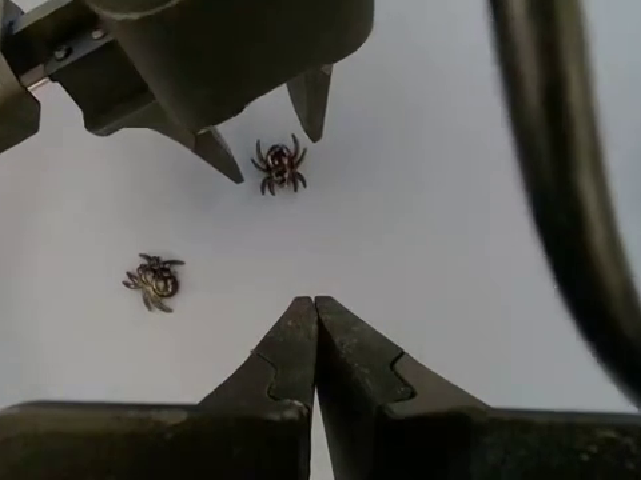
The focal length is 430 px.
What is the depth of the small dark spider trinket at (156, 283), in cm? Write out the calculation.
Actual size ≈ 2.7 cm
Opposite edges: (127, 277), (178, 288)
Size in the image = √((178 − 127)² + (288 − 277)²) = 52 px
Depth = focal length × actual size / size in the image = 430 × 2.7 / 52 = 22.3 cm
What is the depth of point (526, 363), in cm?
18.4
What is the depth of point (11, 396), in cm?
20.7
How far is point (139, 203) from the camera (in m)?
0.223
